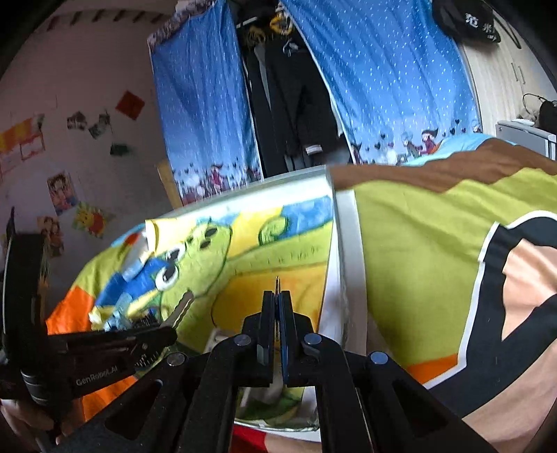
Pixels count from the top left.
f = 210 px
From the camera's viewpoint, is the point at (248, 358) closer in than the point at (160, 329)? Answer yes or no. Yes.
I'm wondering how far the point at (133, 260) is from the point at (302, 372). 14.7 in.
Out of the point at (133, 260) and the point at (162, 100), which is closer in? The point at (133, 260).
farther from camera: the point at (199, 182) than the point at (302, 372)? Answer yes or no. Yes.
